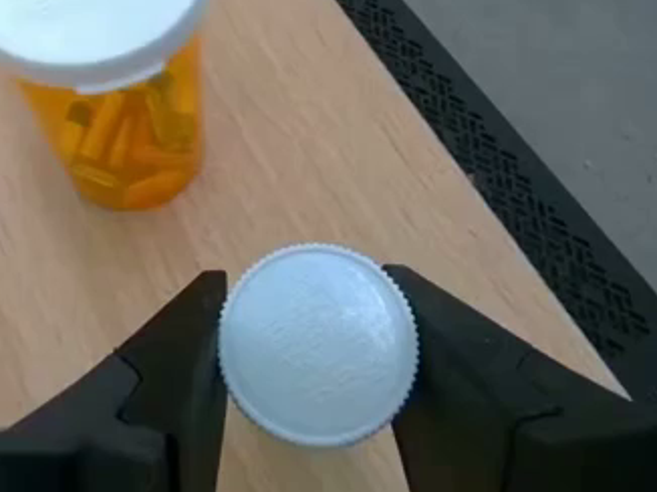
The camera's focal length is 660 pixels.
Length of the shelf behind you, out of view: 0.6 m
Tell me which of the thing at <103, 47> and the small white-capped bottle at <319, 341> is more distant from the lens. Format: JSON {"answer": "thing at <103, 47>"}
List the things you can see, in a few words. Pill bottle, round white cap, gripper jaws, wooden surface, black patterned strip, grey floor
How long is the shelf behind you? 0.6 m
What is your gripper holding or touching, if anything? Something with a round white lid
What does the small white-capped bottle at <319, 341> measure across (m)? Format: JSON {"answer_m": 0.026}
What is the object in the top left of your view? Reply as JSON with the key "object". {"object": "orange pill bottle with a white cap"}
